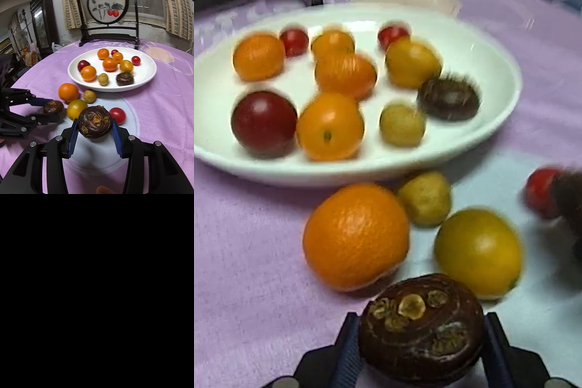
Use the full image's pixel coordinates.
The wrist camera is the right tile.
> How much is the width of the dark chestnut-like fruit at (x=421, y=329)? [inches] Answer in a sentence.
To fit around the dark chestnut-like fruit at (x=421, y=329), the fingers should spread 1.6in.
